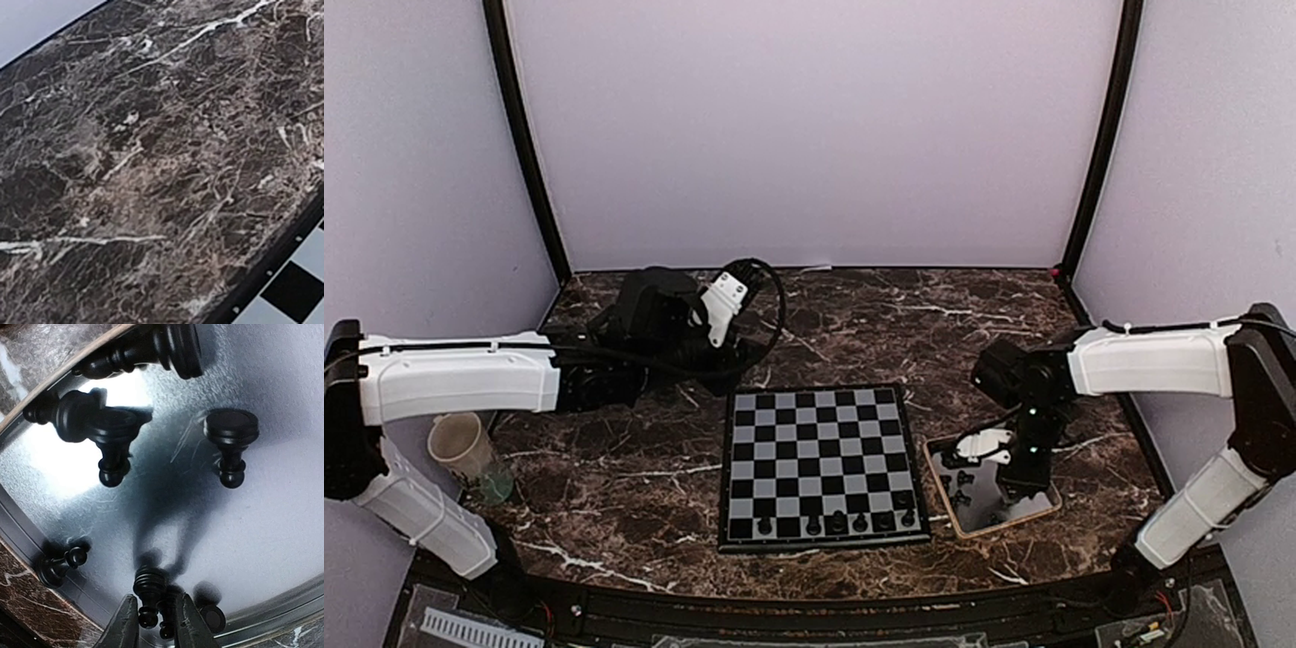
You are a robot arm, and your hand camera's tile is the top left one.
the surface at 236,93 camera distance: 43.8 centimeters.
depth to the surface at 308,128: 39.9 centimeters.
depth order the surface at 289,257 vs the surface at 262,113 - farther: The surface at 262,113.
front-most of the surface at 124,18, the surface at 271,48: The surface at 271,48.
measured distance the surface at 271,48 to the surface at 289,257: 23.9 centimeters.
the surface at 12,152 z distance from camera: 43.1 centimeters.
